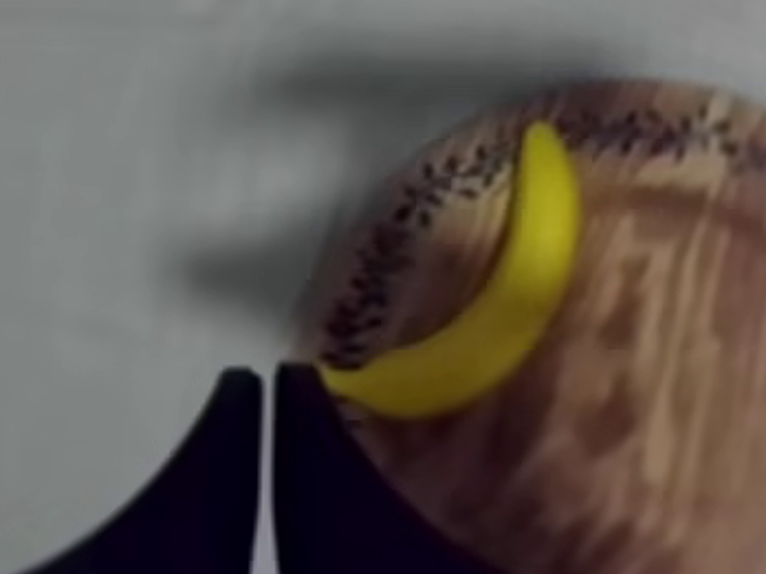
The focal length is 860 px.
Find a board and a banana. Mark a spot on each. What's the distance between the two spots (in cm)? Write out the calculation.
Board: at (725, 405), depth ≈ 33.2 cm
Banana: at (480, 304), depth ≈ 34.0 cm
Gap in the image plane ≈ 12.1 cm
Depth gap = 34.0 - 33.2 = 0.8 cm
Straight-line distance = √(gap in the image plane² + depth gap²) = √(12.1² + 0.8²) = 12.1 cm
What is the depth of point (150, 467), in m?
0.413
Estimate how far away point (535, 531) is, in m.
0.353
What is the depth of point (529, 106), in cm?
36.3
